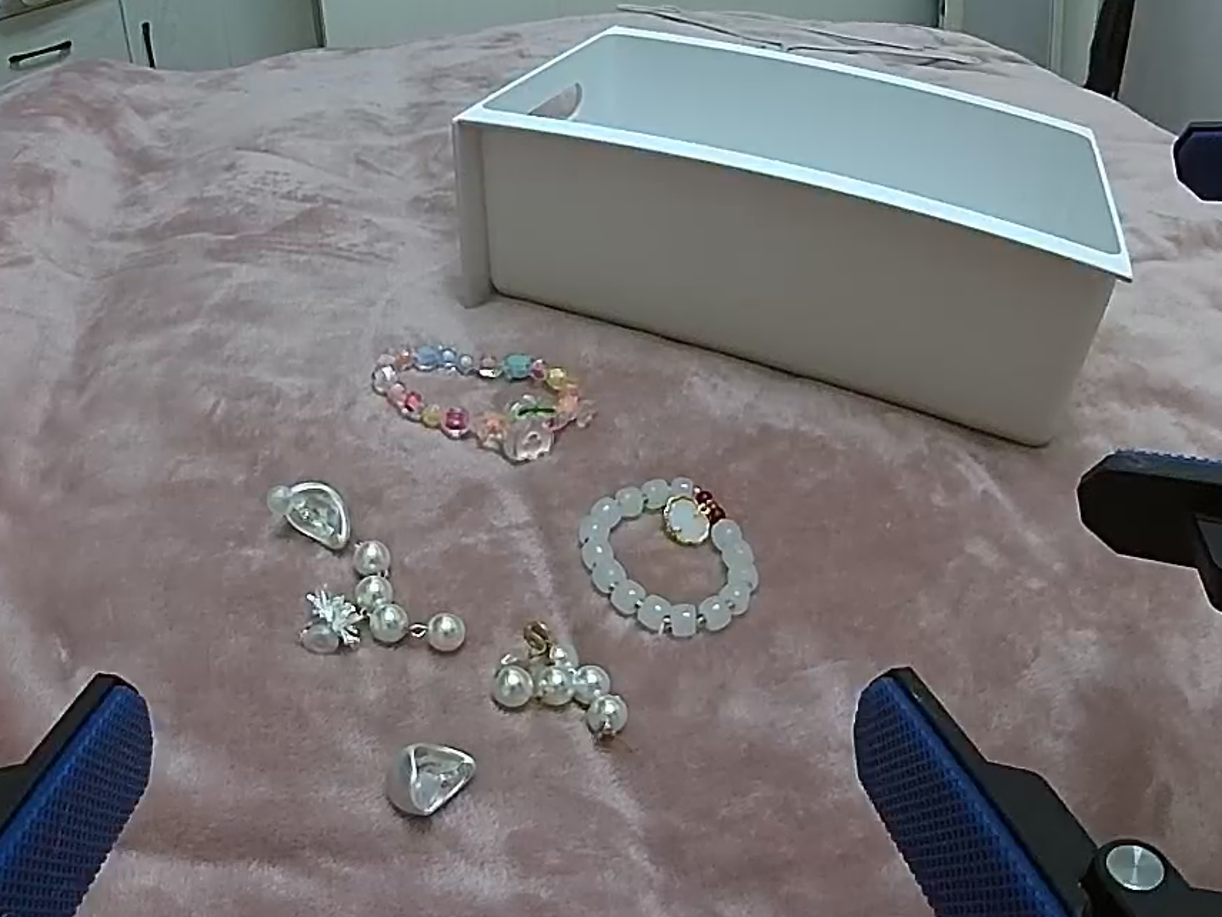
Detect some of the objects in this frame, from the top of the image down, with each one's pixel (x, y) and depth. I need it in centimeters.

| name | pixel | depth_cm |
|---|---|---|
| white plastic box | [960, 257] | 29.3 |
| colorful bead bracelet | [528, 429] | 34.3 |
| white bead bracelet | [690, 514] | 30.3 |
| pearl earring | [337, 620] | 25.3 |
| silver earring | [421, 780] | 21.1 |

